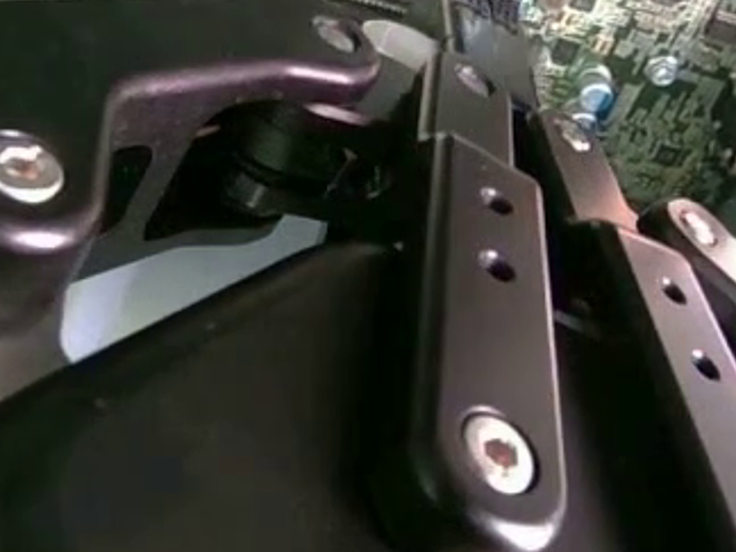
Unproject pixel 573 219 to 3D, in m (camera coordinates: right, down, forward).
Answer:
(0.026, -0.007, 0.114)

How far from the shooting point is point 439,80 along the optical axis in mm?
122

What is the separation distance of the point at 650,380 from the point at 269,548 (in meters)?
0.044

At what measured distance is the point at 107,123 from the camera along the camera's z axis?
0.277 ft

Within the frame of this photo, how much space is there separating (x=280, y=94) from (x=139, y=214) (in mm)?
22

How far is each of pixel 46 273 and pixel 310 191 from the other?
49 millimetres

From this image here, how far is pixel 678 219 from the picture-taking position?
0.127 m

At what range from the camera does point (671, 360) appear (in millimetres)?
90

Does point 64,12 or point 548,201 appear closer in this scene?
point 64,12

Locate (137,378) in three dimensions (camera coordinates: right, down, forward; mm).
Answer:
(-17, 8, 70)

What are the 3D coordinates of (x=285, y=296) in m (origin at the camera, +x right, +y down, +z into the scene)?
(-0.008, 0.002, 0.084)

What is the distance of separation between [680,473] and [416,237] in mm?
33

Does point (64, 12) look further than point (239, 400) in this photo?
Yes

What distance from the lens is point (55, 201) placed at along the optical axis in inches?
2.92

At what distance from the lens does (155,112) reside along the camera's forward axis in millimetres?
94

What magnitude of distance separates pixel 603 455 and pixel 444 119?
4.8 cm

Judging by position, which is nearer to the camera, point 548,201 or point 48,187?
point 48,187

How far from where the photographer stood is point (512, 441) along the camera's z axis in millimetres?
72

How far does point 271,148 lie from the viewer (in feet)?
0.373

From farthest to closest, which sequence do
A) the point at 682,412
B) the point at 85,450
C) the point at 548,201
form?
1. the point at 548,201
2. the point at 682,412
3. the point at 85,450

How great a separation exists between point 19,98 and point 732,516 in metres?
0.071

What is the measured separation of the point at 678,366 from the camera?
0.090 meters

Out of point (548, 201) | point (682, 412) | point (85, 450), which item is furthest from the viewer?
point (548, 201)
